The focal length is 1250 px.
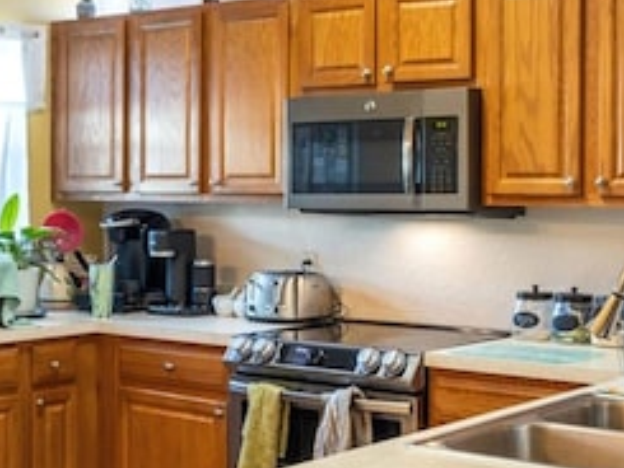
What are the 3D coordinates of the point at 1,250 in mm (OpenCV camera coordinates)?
(-1150, 61, 4612)

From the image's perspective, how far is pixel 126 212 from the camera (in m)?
5.14

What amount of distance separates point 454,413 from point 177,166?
5.36 feet

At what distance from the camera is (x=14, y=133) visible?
510 cm

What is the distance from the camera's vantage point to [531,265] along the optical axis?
427cm

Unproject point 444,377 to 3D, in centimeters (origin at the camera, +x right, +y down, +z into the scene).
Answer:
(39, 42, 372)

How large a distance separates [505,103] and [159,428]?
1.68 meters

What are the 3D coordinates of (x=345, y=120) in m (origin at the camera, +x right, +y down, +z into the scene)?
(0.11, -0.38, 4.25)

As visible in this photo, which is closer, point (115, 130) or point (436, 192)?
point (436, 192)

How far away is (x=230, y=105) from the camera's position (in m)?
4.63

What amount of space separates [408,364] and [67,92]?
2147mm

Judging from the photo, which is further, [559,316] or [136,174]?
[136,174]

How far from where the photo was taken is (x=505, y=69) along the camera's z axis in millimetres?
3938

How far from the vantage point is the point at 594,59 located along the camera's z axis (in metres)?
3.77

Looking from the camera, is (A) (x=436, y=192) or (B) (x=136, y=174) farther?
(B) (x=136, y=174)

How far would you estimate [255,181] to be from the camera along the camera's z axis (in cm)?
457

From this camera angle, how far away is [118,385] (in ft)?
15.0

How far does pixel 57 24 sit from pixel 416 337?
2.11 meters

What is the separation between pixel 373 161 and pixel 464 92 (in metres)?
0.41

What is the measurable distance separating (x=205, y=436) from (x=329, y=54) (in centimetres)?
139

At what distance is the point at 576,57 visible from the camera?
380cm
